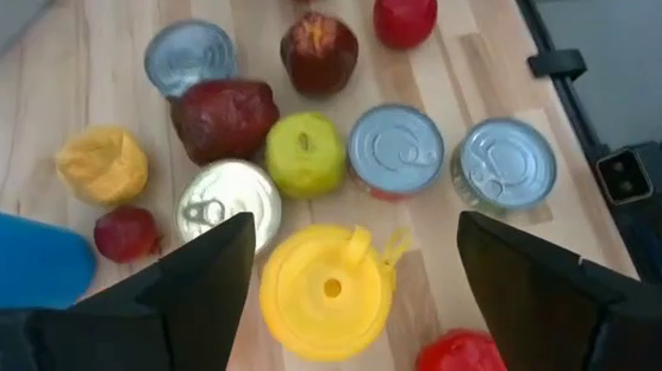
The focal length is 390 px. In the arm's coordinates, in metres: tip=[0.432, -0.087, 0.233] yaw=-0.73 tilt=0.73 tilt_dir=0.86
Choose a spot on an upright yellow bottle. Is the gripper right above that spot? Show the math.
Upright yellow bottle: at (326, 291)
Going straight down, the gripper lands at: (353, 258)
Offset right in the picture ≈ -0.012 m
Offset up in the picture ≈ -0.013 m
Picture right, in the arm's axes = (cos(yaw), sin(yaw)) = (cos(-0.73), sin(-0.73)) = (0.745, -0.667)
Picture up, in the arm's axes = (-sin(yaw), cos(yaw)) = (0.667, 0.745)
Move = offset right × picture right + offset up × picture up = -0.012 × (0.745, -0.667) + (-0.013) × (0.667, 0.745) = (-0.018, -0.002) m
Target = tip + move = (0.432, -0.087) + (-0.018, -0.002) = (0.414, -0.089) m
Length of the move = √((-0.018)² + (-0.002)²) = 0.018 m
Lined up (within 0.02 m)? 0.018 < 0.02, so yes
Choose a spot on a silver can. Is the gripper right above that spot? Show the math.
Silver can: at (226, 201)
Going straight down, the gripper lands at: (353, 258)
Offset right in the picture ≈ -0.098 m
Offset up in the picture ≈ 0.066 m
Picture right, in the arm's axes = (cos(yaw), sin(yaw)) = (cos(-0.73), sin(-0.73)) = (0.745, -0.667)
Picture up, in the arm's axes = (-sin(yaw), cos(yaw)) = (0.667, 0.745)
Move = offset right × picture right + offset up × picture up = -0.098 × (0.745, -0.667) + 0.066 × (0.667, 0.745) = (-0.029, 0.115) m
Target = tip + move = (0.432, -0.087) + (-0.029, 0.115) = (0.403, 0.028) m
Length of the move = √((-0.029)² + 0.115²) = 0.119 m
Lined up (within 0.02 m)? 0.119 ≥ 0.02, so no
